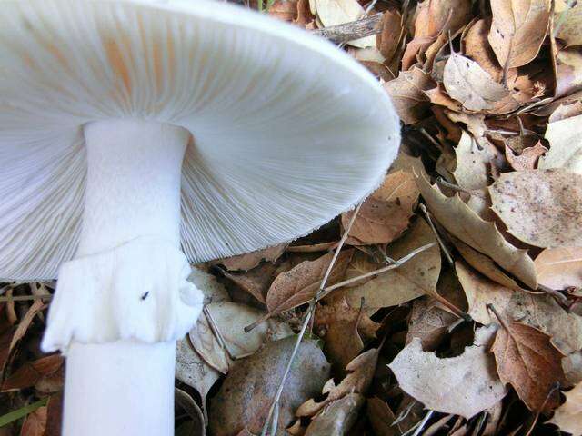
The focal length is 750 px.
**Question:** What's the overall length of the curled dry leaf at (476, 232)?
Options: 162 mm | 50 mm | 292 mm | 90 mm
**Answer:** 50 mm

**Question:** How wide is the small stick at (352, 29), so I know how far to open the claw?
**Answer:** 7 mm

**Question:** what's the real distance the small stick at (352, 29) to the thin twig at (380, 269)
Options: 95 mm | 57 mm
**Answer:** 95 mm

